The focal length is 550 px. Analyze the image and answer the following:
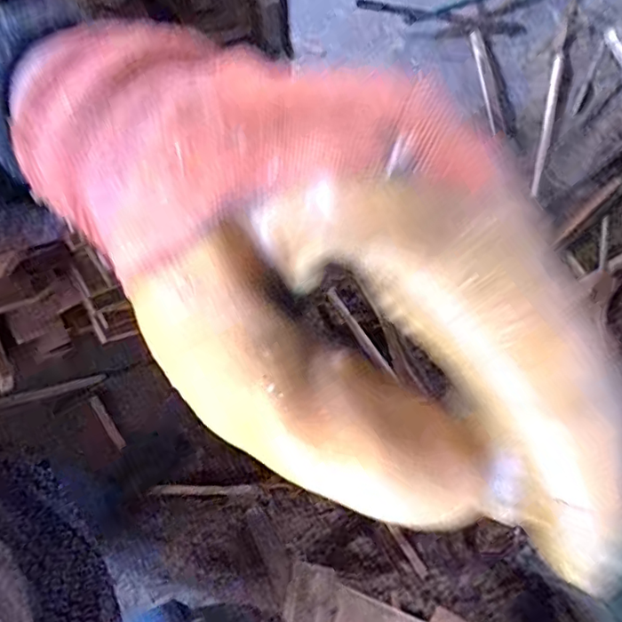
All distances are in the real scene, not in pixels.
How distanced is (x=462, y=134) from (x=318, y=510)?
1.227 metres

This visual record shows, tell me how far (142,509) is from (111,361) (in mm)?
332

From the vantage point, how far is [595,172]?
5.244 feet

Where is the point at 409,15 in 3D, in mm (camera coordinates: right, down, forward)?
(336, -1010, 1897)

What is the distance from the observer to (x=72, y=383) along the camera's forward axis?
1.247 meters

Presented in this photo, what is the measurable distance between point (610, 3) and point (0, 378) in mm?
2199

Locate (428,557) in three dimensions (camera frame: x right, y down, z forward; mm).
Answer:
(257, 538, 1211)

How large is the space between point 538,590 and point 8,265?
3.943ft

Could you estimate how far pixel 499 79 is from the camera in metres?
1.770

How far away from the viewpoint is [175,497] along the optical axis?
4.052 ft

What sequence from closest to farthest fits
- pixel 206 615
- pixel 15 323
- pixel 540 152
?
pixel 15 323 → pixel 206 615 → pixel 540 152

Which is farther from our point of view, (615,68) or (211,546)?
(615,68)

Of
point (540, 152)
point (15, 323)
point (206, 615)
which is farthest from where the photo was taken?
point (540, 152)

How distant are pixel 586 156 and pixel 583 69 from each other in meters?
0.351

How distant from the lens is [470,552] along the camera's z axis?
1207 millimetres

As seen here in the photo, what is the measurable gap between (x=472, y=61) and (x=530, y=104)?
0.245 meters

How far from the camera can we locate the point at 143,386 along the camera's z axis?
127.5 cm

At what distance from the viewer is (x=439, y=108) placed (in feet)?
5.783

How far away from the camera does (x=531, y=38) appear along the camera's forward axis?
184.8 centimetres

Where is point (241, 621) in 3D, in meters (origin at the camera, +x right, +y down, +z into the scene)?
(-0.146, 0.650, 1.161)

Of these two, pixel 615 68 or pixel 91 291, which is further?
pixel 615 68

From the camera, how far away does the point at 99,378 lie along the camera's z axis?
1.253 metres

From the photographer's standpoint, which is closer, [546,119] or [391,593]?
[391,593]
